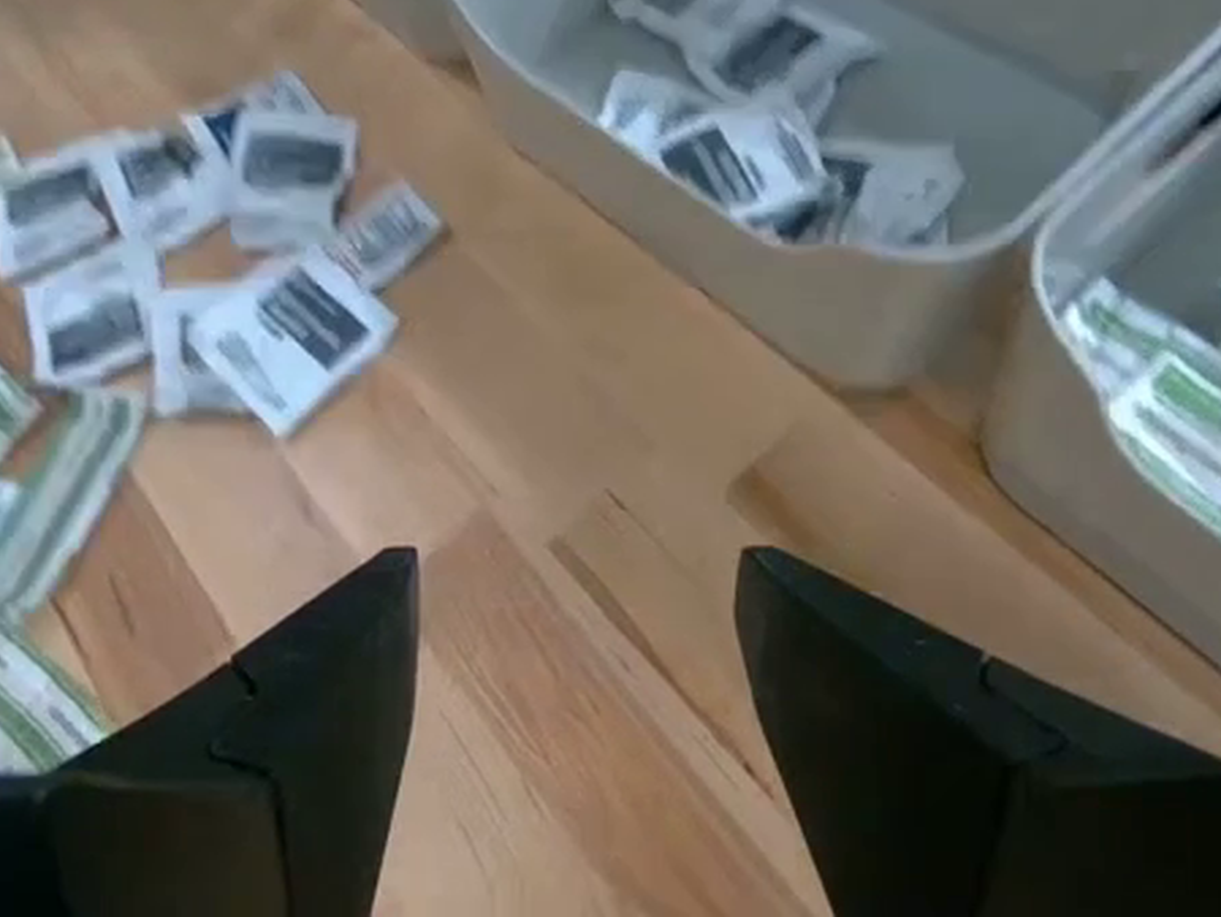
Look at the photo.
The true width of the white sachet at pixel (302, 329) is 5 cm.
From the viewpoint of this photo, the white sachet at pixel (302, 329) is 30 cm away.
